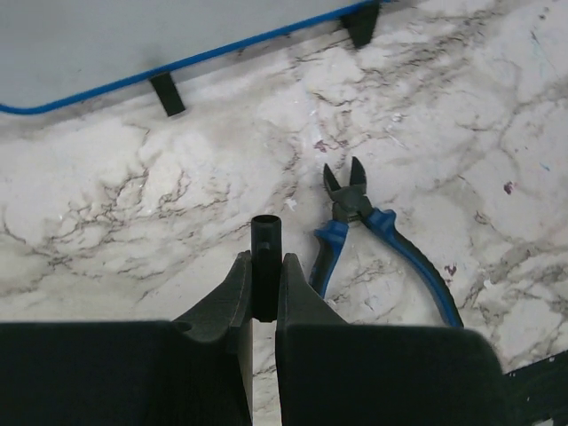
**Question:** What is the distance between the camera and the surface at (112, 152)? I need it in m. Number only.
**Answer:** 0.229

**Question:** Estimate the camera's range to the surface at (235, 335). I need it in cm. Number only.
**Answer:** 6.7

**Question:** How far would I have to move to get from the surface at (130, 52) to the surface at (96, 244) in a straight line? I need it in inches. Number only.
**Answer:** 4.8

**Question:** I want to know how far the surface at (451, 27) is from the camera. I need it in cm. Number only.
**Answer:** 26.1

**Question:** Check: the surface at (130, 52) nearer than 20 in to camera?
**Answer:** yes

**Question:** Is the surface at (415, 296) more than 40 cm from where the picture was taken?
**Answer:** no

